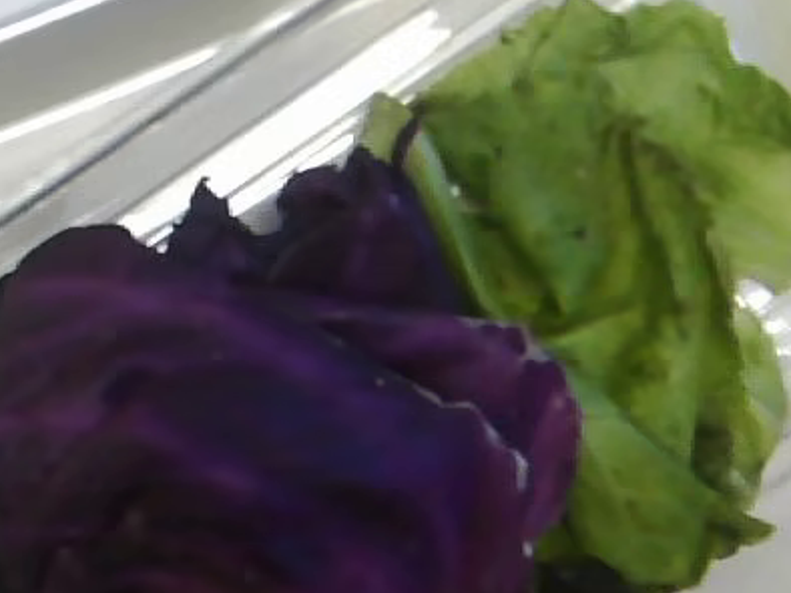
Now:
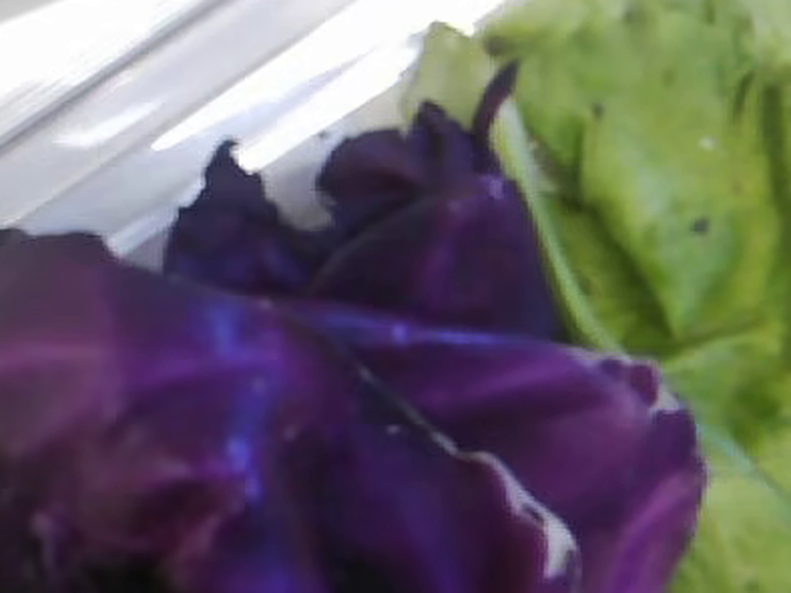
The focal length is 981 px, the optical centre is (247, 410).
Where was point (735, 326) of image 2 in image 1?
[611, 308]
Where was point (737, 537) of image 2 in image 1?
[612, 465]
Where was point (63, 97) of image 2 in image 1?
[109, 152]
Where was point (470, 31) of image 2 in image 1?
[402, 98]
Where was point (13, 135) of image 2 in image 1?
[73, 180]
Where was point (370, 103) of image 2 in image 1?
[334, 152]
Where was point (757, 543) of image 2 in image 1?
[631, 467]
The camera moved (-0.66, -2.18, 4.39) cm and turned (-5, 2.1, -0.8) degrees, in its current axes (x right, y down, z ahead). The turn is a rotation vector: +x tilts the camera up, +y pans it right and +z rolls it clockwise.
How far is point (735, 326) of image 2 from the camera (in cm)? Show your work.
Same point in image 1: (611, 308)
Lens distortion: small
Corrected for the turn = (611, 308) rotated by (5, -2.1, 0.8) degrees = (577, 227)
Shift in x = 577 − 735 = -158 px
Pixels from centre = 577 − 247 = 330 px
Depth = (focal length × move right − pixels from centre × move ahead) ÷ shift = (981 × (-0.66) − 330 × 4.39) ÷ (-158) = (-647.46 − 1448.7) ÷ (-158) = -2096.16 ÷ (-158) = 13.3 cm
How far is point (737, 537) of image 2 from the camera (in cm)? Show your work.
Same point in image 1: (612, 465)
Lens distortion: small
Corrected for the turn = (612, 465) rotated by (5, -2.1, 0.8) degrees = (571, 384)
Shift in x = 571 − 737 = -166 px
Pixels from centre = 571 − 247 = 324 px
Depth = (focal length × move right − pixels from centre × move ahead) ÷ shift = (981 × (-0.66) − 324 × 4.39) ÷ (-166) = (-647.46 − 1422.36) ÷ (-166) = -2069.82 ÷ (-166) = 12.5 cm
